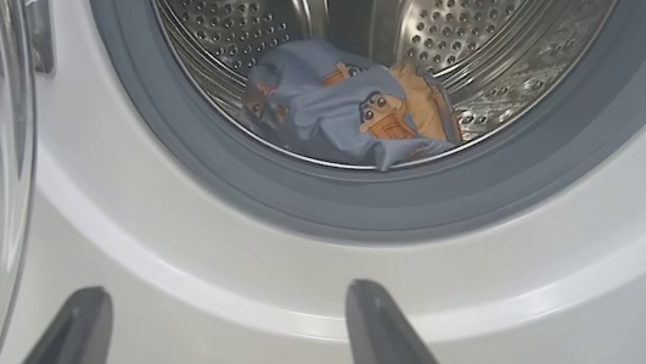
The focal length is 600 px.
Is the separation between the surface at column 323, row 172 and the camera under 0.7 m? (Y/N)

Y

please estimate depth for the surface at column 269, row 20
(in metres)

Somewhere near 0.623 m.

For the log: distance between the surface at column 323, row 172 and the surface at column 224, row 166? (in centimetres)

Looks like 8.5 cm.

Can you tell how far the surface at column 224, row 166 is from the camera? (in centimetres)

Estimated at 35.6 cm.

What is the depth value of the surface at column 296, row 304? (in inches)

The surface at column 296, row 304 sits about 16.6 in away.

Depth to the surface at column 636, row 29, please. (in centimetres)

34.5 cm or so.

